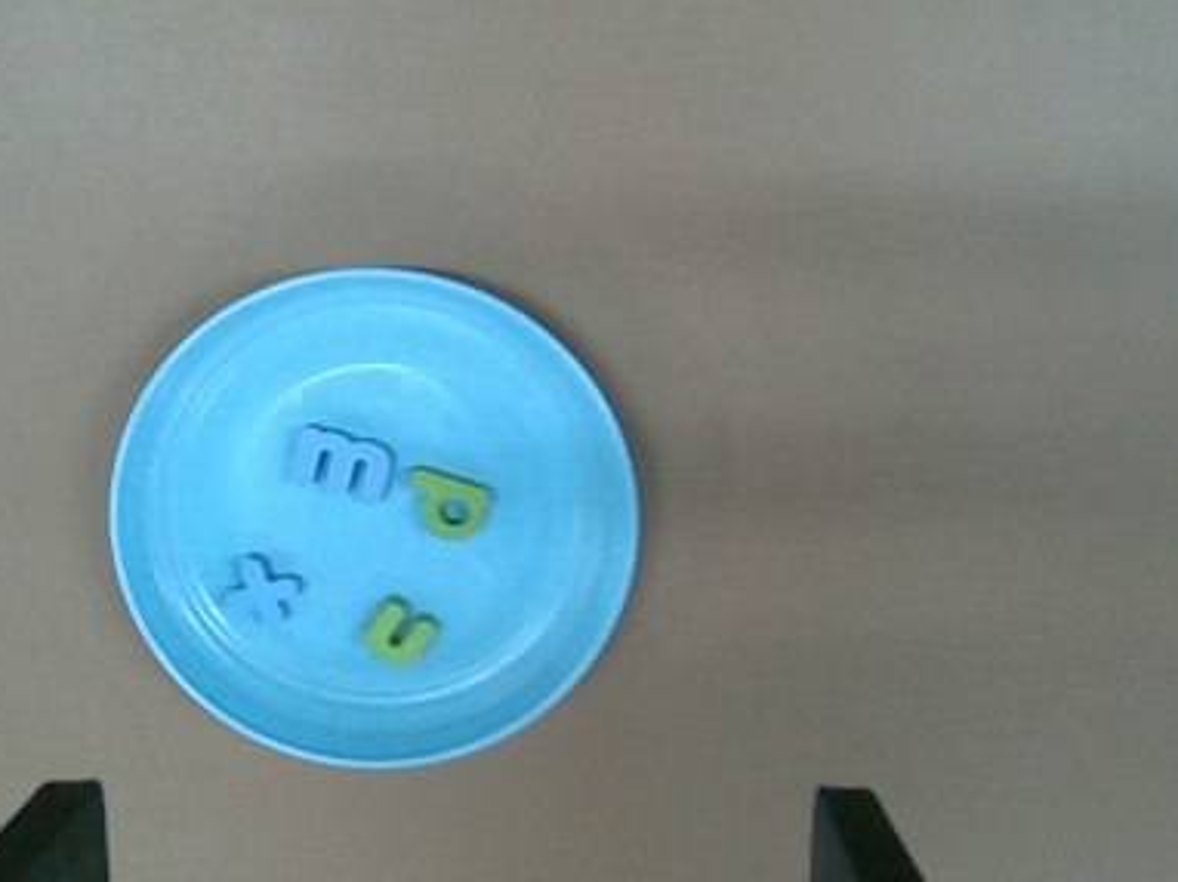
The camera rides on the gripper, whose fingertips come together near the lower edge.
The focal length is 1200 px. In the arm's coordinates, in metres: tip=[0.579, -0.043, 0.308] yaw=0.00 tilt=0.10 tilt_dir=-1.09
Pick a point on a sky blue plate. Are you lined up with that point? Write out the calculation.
Sky blue plate: pixel (538, 436)
Spot straight below the gripper: (469, 419)
Gap right in the image ≈ 0.027 m
Gap up in the image ≈ -0.007 m
Image right, in the arm's axes = (cos(yaw), sin(yaw)) = (cos(0.00), sin(0.00)) = (1.000, 0.000)
Image up, in the arm's axes = (-sin(yaw), cos(yaw)) = (0.000, 1.000)
Move = gap right × image right + gap up × image up = 0.027 × (1.000, 0.000) + (-0.007) × (0.000, 1.000) = (0.027, -0.007) m
Target = tip + move = (0.579, -0.043) + (0.027, -0.007) = (0.606, -0.050) m
Length of the move = √(0.027² + (-0.007)²) = 0.028 m
Lined up (within 0.02 m)? 0.028 ≥ 0.02, so no
